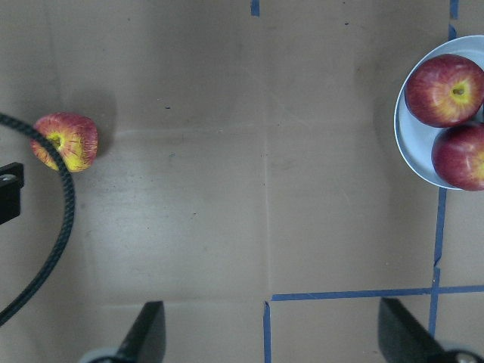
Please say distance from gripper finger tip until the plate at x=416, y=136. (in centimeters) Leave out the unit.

35.9

